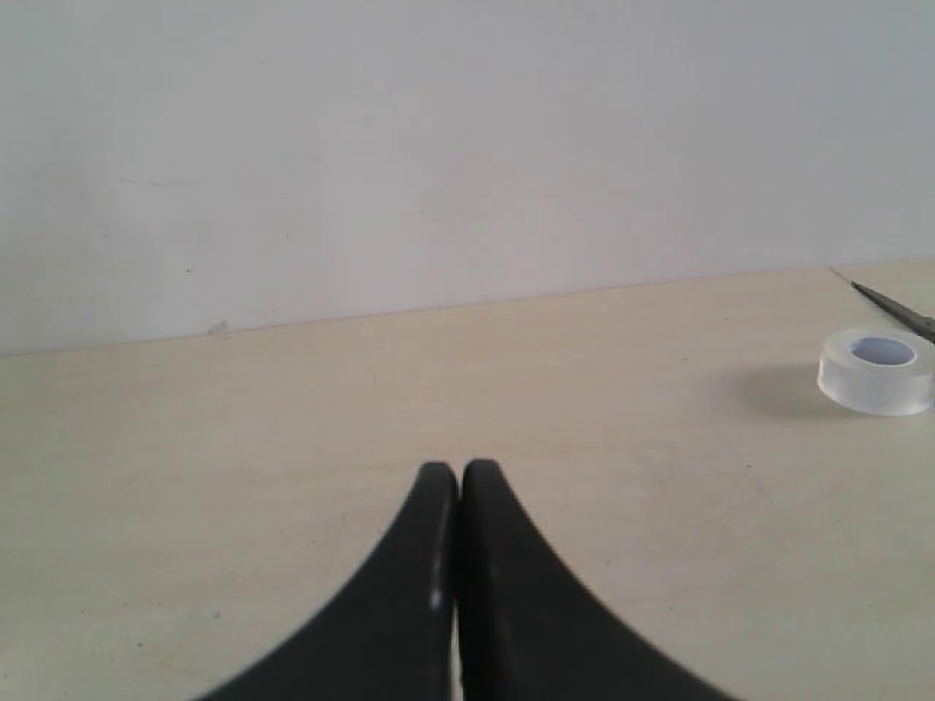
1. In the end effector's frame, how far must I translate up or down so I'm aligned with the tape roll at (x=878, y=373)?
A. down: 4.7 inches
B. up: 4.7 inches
A.
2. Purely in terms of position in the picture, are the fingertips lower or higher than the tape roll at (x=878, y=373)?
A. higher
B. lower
B.
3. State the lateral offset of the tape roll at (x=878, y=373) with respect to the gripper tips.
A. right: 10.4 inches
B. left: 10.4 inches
A.
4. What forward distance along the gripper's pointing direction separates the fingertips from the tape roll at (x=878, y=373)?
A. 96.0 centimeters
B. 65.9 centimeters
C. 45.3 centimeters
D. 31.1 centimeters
D.
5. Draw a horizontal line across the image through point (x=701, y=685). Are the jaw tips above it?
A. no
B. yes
B.
